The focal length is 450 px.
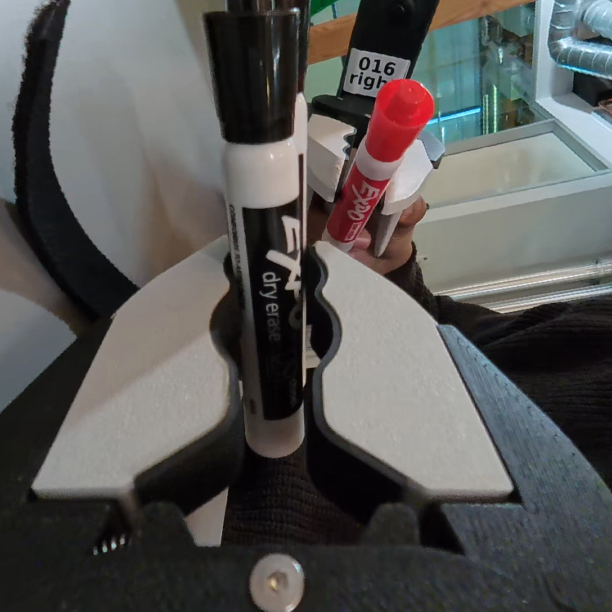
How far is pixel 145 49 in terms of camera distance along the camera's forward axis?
0.196 m

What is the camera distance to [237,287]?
0.370ft

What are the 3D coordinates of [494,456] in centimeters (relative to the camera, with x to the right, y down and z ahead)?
(2.8, 2.2, 7.1)

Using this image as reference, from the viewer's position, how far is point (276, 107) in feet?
0.258

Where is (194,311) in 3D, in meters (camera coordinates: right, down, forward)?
(-0.024, 0.000, 0.096)

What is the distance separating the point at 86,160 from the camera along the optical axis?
140 millimetres

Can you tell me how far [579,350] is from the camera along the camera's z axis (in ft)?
1.178

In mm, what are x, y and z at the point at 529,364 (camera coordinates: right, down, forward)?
(171, 42, 365)

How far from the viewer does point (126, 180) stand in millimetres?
163

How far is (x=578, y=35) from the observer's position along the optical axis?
3585 mm

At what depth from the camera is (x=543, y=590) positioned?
57 mm

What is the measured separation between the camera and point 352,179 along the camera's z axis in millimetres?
175
